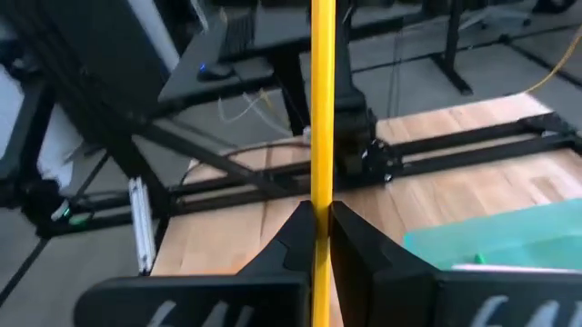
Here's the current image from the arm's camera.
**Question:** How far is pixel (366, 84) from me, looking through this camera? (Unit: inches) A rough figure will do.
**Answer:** The depth is 102 in.

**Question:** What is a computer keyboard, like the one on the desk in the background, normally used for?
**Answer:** Typing on a computer

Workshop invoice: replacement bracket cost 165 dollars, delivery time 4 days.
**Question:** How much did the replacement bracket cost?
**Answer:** 165 dollars

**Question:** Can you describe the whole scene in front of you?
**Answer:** A long, thin yellow stick stands upright close to the camera, between your black gripper fingers. Behind it are a light wooden tabletop with a black metal frame and a translucent green container at the right. A desk and a grey floor are blurred in the background.

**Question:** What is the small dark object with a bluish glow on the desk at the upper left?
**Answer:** A computer mouse

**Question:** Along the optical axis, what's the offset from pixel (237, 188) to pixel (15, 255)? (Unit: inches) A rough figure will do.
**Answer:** Roughly 52 in.

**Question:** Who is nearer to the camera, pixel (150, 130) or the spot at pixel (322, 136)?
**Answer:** Pretty sure it's the spot at pixel (322, 136).

